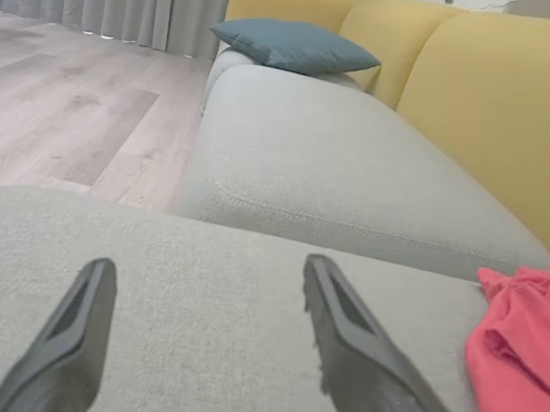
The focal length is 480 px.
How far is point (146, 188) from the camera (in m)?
1.37
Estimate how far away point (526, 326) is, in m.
0.33
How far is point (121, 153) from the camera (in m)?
1.58
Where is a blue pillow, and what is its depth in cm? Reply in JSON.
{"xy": [296, 46], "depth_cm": 163.2}
